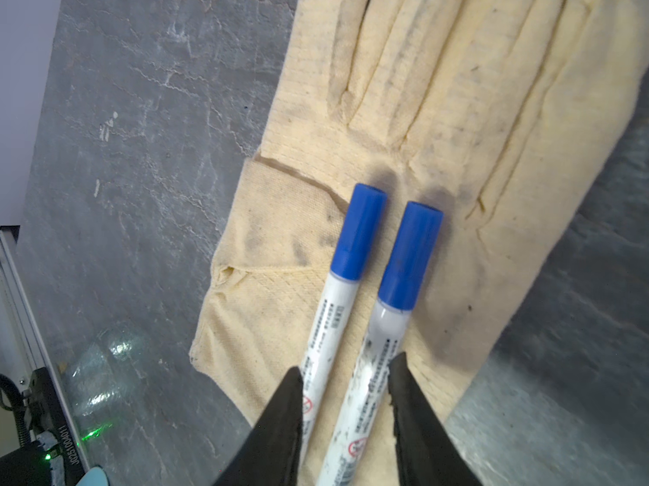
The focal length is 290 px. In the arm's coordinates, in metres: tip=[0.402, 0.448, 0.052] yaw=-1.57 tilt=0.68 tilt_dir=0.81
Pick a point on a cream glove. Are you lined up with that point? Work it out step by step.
Cream glove: pixel (466, 102)
Where the gripper would land if lowered straight down: (366, 361)
Gap right in the image ≈ 0.034 m
Gap up in the image ≈ 0.085 m
Image right, in the arm's axes = (cos(yaw), sin(yaw)) = (cos(-1.57), sin(-1.57)) = (0.001, -1.000)
Image up, in the arm's axes = (-sin(yaw), cos(yaw)) = (1.000, 0.001)
Move = gap right * image right + gap up * image up = 0.034 * (0.001, -1.000) + 0.085 * (1.000, 0.001) = (0.085, -0.034) m
New position = tip + move = (0.402, 0.448) + (0.085, -0.034) = (0.487, 0.414) m
Distance to move = sqrt(0.085^2 + (-0.034)^2) = 0.092 m
Lined up (within 0.02 m)? 0.092 >= 0.02, so no
